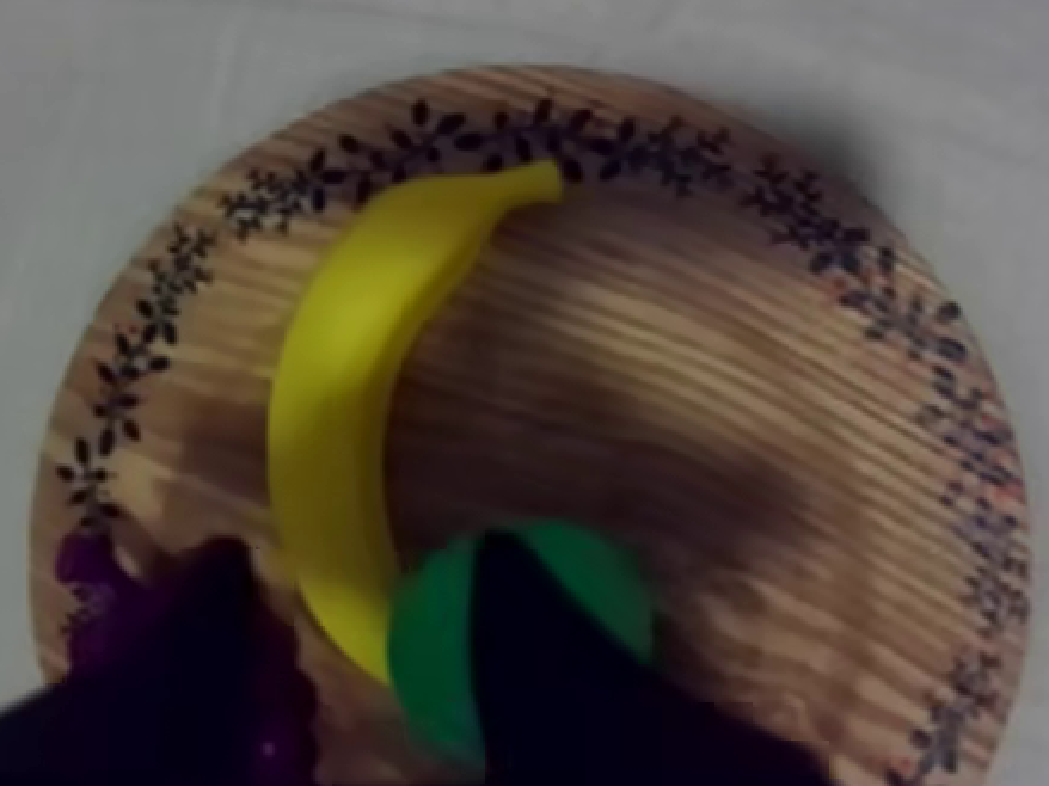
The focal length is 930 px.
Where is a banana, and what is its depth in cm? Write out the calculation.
Pixel: (407, 252)
Edge pixels: (303, 597), (454, 177)
Size in pixels = √((454 - 303)² + (597 - 177)²) = 446 px
Actual size ≈ 11.9 cm
Distance from the camera = focal length · actual size / size in pixels = 930 · 11.9 / 446 = 24.8 cm
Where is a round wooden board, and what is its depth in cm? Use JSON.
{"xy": [696, 383], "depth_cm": 24.5}
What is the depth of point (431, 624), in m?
0.21
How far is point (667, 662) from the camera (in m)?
0.25
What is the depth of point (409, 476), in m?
0.27
